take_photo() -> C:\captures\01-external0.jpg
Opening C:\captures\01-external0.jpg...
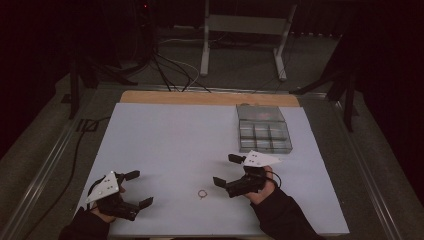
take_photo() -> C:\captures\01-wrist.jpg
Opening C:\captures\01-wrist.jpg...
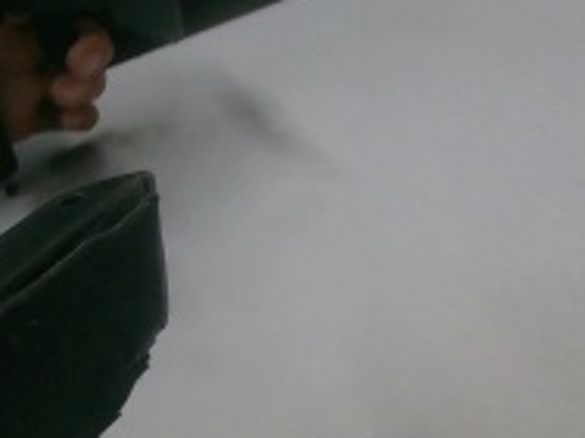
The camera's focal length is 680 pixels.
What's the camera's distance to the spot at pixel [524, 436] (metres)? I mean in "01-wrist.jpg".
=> 0.195m, roughly.
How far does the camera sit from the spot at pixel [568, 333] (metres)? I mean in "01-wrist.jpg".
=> The spot at pixel [568, 333] sits about 0.214m away.
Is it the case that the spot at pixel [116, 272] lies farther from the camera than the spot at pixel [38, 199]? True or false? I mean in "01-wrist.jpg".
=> False.
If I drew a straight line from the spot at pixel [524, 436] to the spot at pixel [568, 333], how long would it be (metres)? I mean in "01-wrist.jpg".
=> Looks like 0.039m.
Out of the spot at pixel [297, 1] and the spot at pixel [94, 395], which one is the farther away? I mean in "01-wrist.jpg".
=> The spot at pixel [297, 1], by depth.
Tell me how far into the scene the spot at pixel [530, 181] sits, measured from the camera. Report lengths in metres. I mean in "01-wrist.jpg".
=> I'd say 0.273m.
